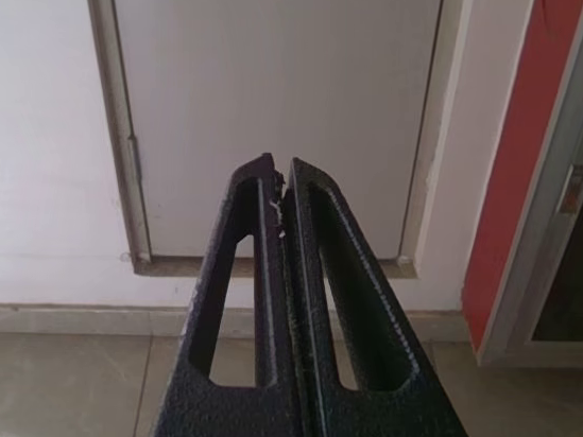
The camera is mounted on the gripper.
farther from viewpoint the point at <55, 133> vs the point at <468, 259>:
the point at <468, 259>
depth at the point at <512, 203>:
112cm
camera range to the white panel door at pixel <271, 34>:
109cm
camera range to the point at <410, 42>:
110cm
the point at <515, 28> z-depth:
105cm
